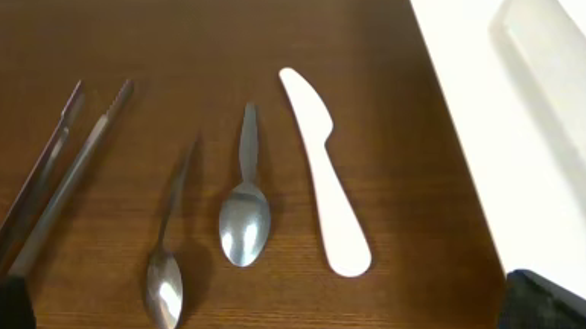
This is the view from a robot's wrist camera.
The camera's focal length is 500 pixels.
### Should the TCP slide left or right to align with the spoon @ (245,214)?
left

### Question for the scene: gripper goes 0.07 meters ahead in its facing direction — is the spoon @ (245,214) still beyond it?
yep

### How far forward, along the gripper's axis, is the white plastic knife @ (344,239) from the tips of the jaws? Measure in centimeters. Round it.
14

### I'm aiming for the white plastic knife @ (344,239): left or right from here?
right

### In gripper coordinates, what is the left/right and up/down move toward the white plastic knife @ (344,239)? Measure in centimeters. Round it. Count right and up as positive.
(4, -10)

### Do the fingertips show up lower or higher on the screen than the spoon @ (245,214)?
lower

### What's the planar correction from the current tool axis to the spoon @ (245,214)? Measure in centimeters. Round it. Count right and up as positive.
(-1, -9)

